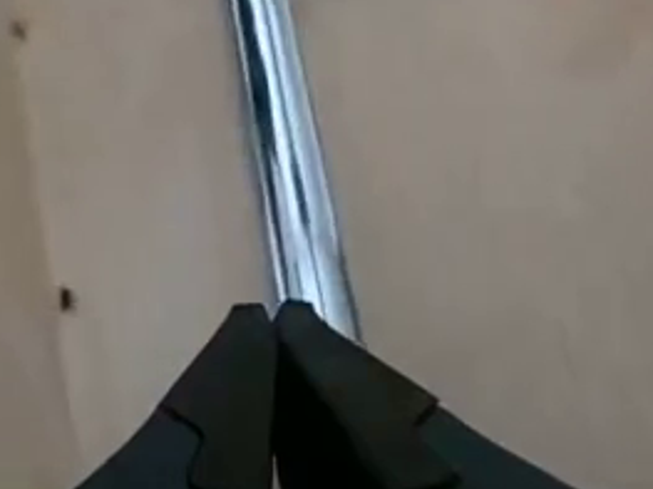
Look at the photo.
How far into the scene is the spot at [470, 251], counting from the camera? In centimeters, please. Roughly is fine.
13 centimeters

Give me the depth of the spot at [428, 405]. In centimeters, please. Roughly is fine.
8 centimeters

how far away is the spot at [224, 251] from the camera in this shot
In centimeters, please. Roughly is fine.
13 centimeters

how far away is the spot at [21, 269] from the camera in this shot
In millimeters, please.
126 millimeters

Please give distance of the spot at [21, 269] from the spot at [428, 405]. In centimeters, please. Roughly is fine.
8 centimeters

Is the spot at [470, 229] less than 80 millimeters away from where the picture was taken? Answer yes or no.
No

